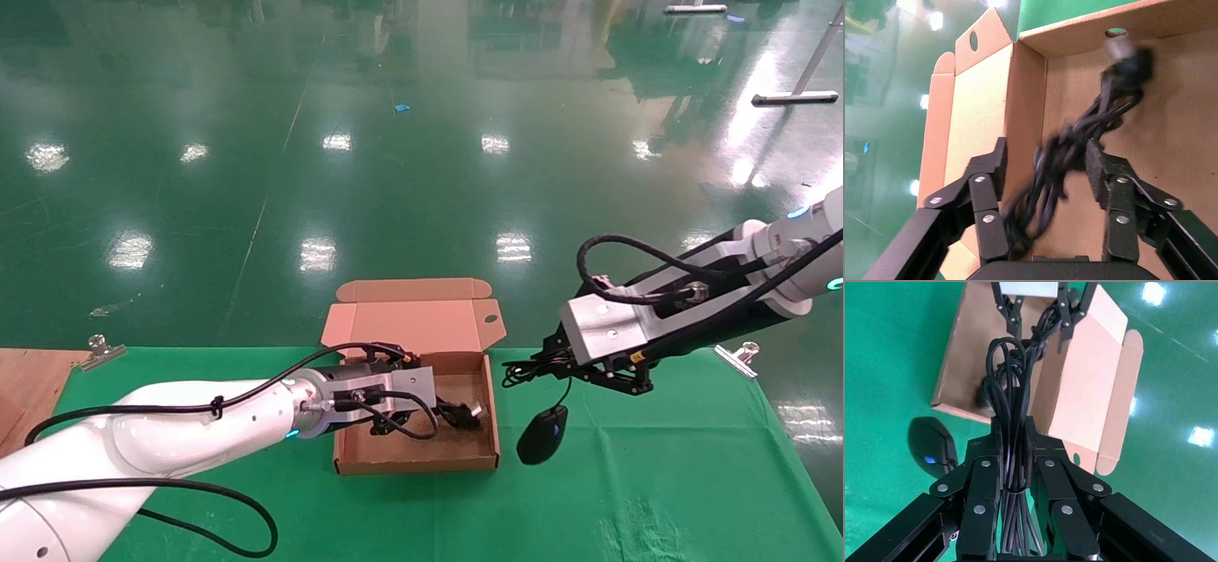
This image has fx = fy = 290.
Is it the case that the spot at column 1172, row 415 lies farther from the camera than the spot at column 1081, row 350?
Answer:
yes
Tell me the distance from the camera to the spot at column 875, row 411. Answer in a sentence.
Answer:
The camera is separated from the spot at column 875, row 411 by 385 mm.
Checking: how far is the spot at column 903, row 431 from my camera right now? Answer in a sentence.
Answer:
The spot at column 903, row 431 has a depth from the camera of 407 mm.
Which has more distance from the camera: the spot at column 926, row 415 or the spot at column 1158, row 427? Answer in a sentence.
Answer:
Between the spot at column 1158, row 427 and the spot at column 926, row 415, the greater distance from the camera belongs to the spot at column 1158, row 427.
Give me the range from the camera to the spot at column 1173, row 459. Answer in a sentence.
Answer:
The spot at column 1173, row 459 lies at roughly 748 mm from the camera.
Quick check: how far is the spot at column 1158, row 427 from the spot at column 903, row 431? Answer in a sentence.
Answer:
The direct distance between the spot at column 1158, row 427 and the spot at column 903, row 431 works out to 570 mm.
Now find how far the spot at column 1081, row 350 is from the spot at column 1173, row 459. Answer in a sentence.
Answer:
The real-world distance between the spot at column 1173, row 459 and the spot at column 1081, row 350 is approximately 397 mm.
